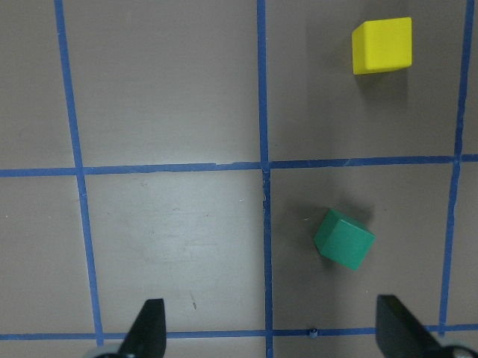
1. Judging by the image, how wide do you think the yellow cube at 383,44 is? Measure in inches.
2.5 in.
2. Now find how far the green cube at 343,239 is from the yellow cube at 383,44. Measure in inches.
8.6 in.
